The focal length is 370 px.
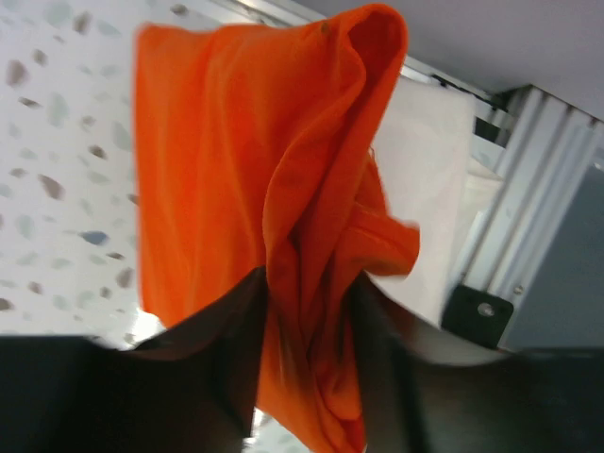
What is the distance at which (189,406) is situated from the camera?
5.7 centimetres

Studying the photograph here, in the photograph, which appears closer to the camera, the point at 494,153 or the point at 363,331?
the point at 363,331

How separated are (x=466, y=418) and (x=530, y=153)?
379 millimetres

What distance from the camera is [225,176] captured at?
0.157 metres

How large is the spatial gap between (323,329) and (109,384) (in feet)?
0.303

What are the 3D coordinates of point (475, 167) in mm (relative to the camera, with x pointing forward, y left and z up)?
(346, -155, 61)

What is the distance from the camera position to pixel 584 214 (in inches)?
14.79

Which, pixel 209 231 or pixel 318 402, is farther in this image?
pixel 209 231

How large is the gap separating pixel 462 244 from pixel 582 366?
1.170 feet

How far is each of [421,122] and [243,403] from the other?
0.292 m

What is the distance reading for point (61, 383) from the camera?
0.105ft

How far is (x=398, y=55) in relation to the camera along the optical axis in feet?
0.378

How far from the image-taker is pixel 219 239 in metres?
0.166

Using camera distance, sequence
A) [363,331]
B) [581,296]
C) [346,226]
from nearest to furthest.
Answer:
1. [363,331]
2. [346,226]
3. [581,296]

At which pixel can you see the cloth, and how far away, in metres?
[236,141], 0.144 metres

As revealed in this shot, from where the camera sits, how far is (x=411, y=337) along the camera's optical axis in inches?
3.10

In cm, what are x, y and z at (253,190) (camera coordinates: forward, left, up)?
(14.4, 2.2, 1.6)

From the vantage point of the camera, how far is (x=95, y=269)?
12.93 inches
